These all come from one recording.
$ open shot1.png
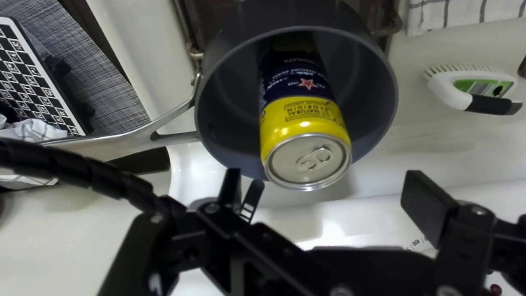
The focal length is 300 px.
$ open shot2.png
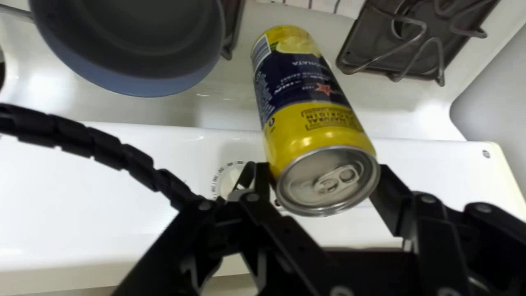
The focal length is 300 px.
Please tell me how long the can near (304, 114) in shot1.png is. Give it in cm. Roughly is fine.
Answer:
10
